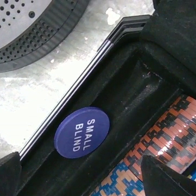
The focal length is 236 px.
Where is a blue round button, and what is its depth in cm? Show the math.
Position in the image: (81, 132)
Edges: (59, 154), (102, 111)
Size in pixels = sqrt((102 - 59)^2 + (154 - 111)^2) = 61 px
True size: about 4.7 cm
Depth = focal length * true size / size in pixels = 236 * 4.7 / 61 = 18.2 cm
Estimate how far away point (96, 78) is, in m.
0.165
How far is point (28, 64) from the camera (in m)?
0.207
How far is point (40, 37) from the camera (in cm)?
19.8
